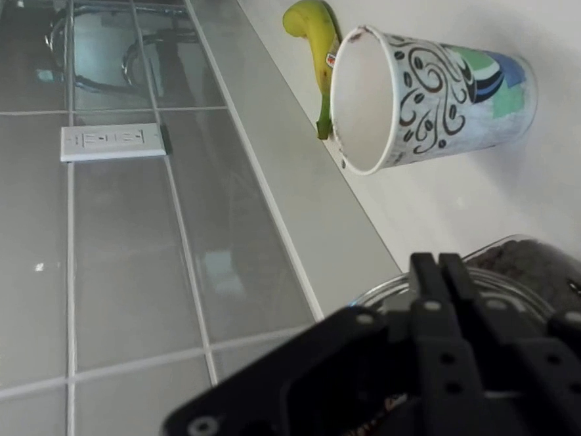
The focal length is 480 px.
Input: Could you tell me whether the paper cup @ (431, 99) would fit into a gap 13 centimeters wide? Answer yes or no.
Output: yes
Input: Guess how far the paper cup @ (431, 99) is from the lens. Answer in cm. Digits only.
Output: 27.3
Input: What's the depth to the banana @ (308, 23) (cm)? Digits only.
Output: 58.1
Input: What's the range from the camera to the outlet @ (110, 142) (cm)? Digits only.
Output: 60.8
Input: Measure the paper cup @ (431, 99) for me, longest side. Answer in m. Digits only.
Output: 0.132
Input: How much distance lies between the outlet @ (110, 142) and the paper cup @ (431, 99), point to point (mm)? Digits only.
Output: 483
